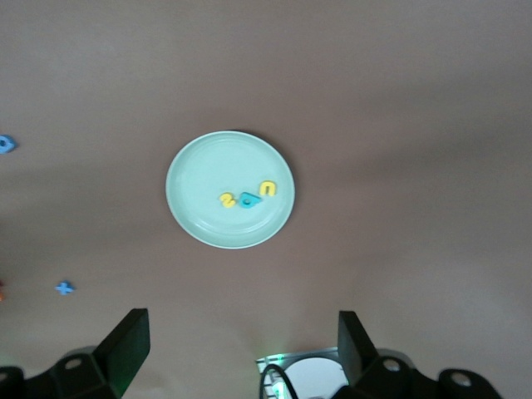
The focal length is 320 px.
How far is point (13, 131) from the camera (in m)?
0.491
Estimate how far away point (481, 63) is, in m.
0.444
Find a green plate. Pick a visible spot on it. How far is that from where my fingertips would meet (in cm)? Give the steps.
Where the fingertips would meet: at (246, 318), depth ~ 16.4 cm
Green plate: at (194, 217), depth ~ 53.9 cm
Forward = object depth - fingertip depth = 53.9 - 16.4 = 37.5 cm
Right of the fingertips ~ -11.3 cm
Down from the fingertips ~ -3.2 cm
Total distance = sqrt(forward**2 + right**2 + down**2) = sqrt(37.5**2 + (-11.3)**2 + (-3.2)**2) = 39.3 cm
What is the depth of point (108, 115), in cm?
47.9
